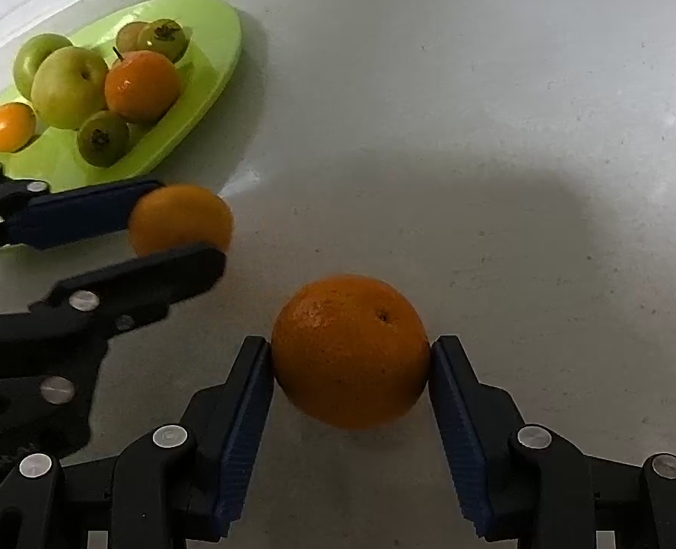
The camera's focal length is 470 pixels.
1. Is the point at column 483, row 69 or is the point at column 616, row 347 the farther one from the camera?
the point at column 483, row 69
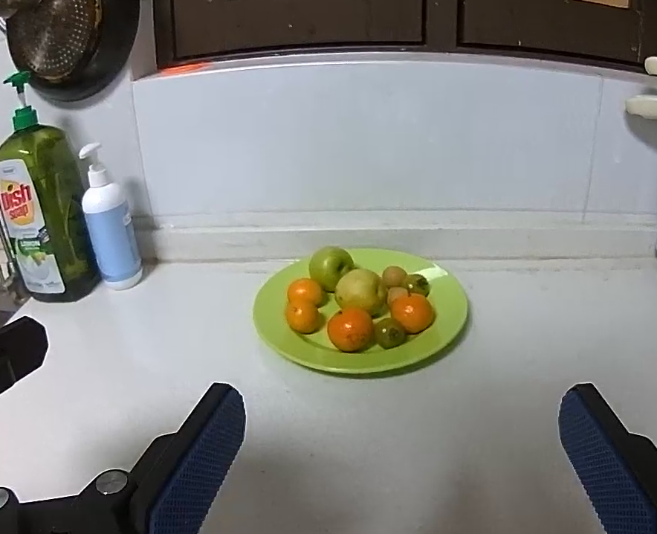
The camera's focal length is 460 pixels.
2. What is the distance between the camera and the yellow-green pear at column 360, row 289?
roughly 45.2 centimeters
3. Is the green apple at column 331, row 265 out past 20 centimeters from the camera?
yes
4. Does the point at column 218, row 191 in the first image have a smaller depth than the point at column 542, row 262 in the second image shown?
yes
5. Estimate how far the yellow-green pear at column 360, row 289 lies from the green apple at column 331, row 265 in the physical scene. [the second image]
roughly 6.2 centimeters
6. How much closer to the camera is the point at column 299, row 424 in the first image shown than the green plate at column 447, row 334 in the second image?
27.5 centimeters
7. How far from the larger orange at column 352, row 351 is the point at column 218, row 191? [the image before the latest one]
roughly 12.3 centimeters
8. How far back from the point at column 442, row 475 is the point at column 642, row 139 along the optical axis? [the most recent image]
roughly 17.9 centimeters
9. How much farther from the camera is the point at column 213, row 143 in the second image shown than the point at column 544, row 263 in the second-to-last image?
40.2 centimeters
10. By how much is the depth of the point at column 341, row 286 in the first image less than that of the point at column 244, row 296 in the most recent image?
42.0 centimeters
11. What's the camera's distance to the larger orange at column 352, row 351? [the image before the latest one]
roughly 10.6 centimeters
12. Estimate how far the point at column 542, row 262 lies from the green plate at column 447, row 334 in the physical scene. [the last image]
roughly 22.9 centimeters
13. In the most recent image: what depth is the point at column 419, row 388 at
roughly 38.5 centimeters
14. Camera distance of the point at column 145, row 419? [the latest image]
roughly 36.9 centimeters
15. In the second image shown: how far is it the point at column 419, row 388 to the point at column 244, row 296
roughly 24.5 centimeters
